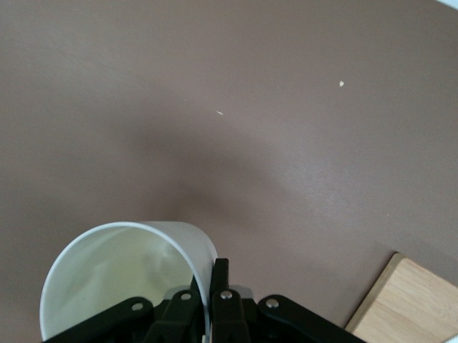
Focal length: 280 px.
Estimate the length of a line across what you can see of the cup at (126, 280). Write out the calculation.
Physical size: about 7.5 cm
Edge pixels: (45, 280), (210, 280)
Size in the image = 210 - 45 = 165 px
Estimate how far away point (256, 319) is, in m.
0.11
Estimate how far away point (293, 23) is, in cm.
28.0
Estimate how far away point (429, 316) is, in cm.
26.6
